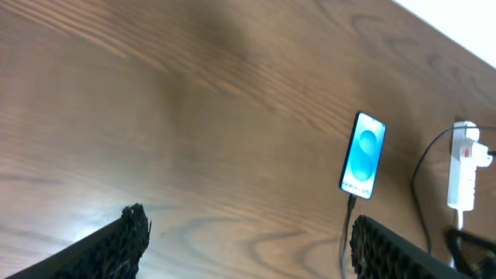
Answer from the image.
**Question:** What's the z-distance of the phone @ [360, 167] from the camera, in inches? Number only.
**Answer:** 19.1

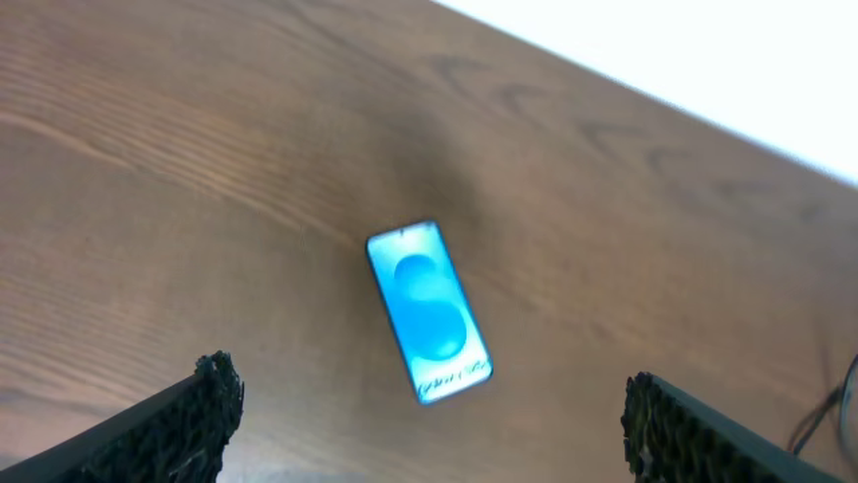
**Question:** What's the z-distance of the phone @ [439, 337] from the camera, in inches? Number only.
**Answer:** 15.5

